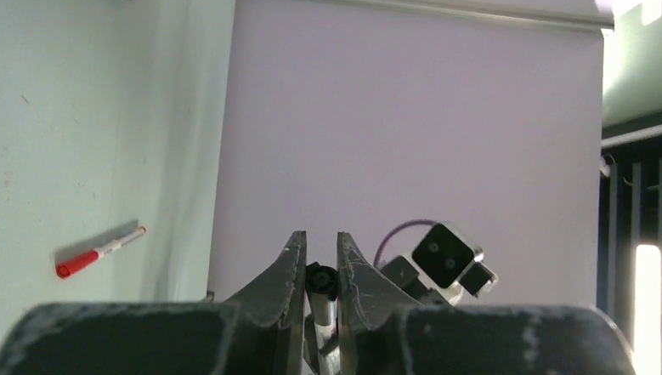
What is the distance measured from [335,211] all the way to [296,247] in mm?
726

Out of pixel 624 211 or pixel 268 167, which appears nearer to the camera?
pixel 268 167

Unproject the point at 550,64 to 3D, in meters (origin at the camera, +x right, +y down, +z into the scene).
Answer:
(0.551, -0.310, 0.919)

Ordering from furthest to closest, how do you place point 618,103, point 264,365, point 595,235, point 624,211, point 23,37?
1. point 624,211
2. point 618,103
3. point 595,235
4. point 23,37
5. point 264,365

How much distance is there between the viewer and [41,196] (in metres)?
0.257

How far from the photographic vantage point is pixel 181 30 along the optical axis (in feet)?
1.661

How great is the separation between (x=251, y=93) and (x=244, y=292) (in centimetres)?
81.6

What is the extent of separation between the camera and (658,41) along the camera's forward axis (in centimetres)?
189.7

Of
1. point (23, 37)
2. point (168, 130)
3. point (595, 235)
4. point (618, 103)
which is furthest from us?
point (618, 103)

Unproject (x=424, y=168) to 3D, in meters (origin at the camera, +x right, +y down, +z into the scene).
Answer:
(0.222, -0.044, 0.871)

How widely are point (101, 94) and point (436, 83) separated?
74.7 cm

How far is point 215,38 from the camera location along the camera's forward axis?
2.252 feet

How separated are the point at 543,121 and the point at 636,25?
1.599 m

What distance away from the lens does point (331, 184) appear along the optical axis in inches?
33.42

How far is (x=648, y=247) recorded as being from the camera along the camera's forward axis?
2.444 meters

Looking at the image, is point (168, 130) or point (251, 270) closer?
point (168, 130)

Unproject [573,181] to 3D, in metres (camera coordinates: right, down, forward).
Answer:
(0.600, -0.015, 0.902)

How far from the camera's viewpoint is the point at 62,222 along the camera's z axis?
28.3cm

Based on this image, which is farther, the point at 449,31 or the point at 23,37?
the point at 449,31

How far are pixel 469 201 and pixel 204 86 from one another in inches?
25.07

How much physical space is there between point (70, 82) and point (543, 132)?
3.153 ft

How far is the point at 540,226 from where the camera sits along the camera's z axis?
0.887m

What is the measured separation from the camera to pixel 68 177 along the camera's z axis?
0.286 m
